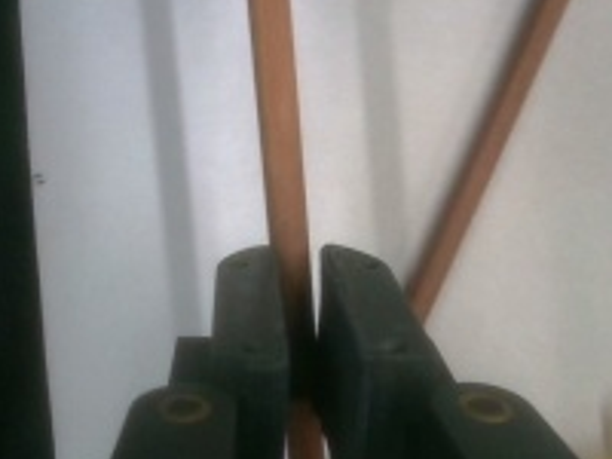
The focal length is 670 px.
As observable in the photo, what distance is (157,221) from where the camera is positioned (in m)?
0.16

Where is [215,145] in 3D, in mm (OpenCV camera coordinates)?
(-23, -21, 164)

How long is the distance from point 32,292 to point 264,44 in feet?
0.35

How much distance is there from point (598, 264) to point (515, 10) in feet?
0.22

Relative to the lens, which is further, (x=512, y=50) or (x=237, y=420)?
(x=512, y=50)

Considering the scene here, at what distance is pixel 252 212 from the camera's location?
16.4 centimetres

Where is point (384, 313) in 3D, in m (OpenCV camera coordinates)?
(0.009, 0.010, 0.081)

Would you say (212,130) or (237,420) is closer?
(237,420)

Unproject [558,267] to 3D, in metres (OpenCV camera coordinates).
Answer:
(0.063, 0.010, 0.174)

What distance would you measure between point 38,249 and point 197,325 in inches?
1.70

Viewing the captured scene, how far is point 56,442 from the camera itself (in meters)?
0.15

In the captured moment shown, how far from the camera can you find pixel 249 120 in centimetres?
16.6

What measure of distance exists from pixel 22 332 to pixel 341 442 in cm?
11.5

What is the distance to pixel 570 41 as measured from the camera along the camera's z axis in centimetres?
17.8

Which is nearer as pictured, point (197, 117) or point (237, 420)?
point (237, 420)

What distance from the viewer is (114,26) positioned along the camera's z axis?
0.533 ft

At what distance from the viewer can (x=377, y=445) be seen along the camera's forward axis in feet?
0.24

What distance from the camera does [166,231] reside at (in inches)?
6.34

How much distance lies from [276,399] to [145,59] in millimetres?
115

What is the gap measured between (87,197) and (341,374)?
0.330ft

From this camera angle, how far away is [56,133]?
0.521ft
